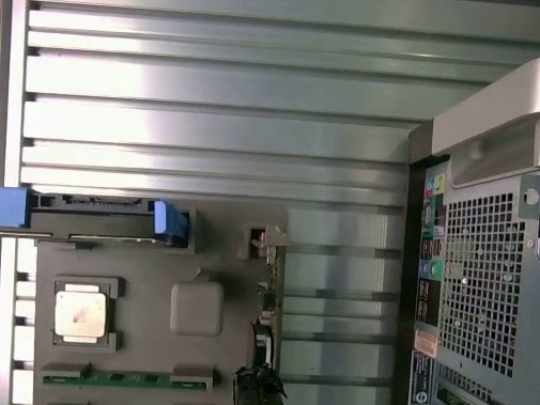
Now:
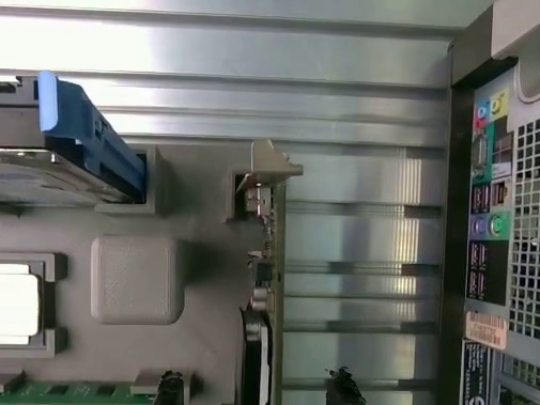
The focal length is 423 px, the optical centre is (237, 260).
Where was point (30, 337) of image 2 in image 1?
[98, 338]
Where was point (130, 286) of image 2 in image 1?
[194, 314]
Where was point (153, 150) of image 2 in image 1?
[194, 209]
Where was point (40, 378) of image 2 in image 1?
[102, 368]
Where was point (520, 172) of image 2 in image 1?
[449, 235]
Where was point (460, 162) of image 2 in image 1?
[413, 221]
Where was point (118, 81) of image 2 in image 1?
[164, 152]
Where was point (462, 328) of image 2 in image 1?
[412, 341]
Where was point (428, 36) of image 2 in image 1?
[395, 125]
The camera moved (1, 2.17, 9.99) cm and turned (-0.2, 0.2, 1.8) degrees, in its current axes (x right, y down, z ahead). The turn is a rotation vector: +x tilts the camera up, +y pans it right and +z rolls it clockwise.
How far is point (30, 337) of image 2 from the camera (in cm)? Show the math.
Match in image 1: (98, 338)
Lens distortion: small
Without the rotation = (98, 338) rotated by (0.2, -0.2, -1.8) degrees = (99, 341)
Parallax in x = 99 − 30 = 69 px
Pixels from centre = 99 − 237 = -138 px
Depth = (focal length × move right − pixels from centre × move ahead) / parallax = (423 × 1 − (-138) × 9.99) / 69 = (423 − (-1378.62)) / 69 = 1801.62 / 69 = 26.1 cm
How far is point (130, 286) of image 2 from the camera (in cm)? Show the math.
Match in image 1: (194, 314)
Lens distortion: small
Without the rotation = (194, 314) rotated by (0.2, -0.2, -1.8) degrees = (194, 314)
Parallax in x = 194 − 130 = 64 px
Pixels from centre = 194 − 237 = -43 px
Depth = (focal length × move right − pixels from centre × move ahead) / parallax = (423 × 1 − (-43) × 9.99) / 64 = (423 − (-429.57)) / 64 = 852.57 / 64 = 13.3 cm
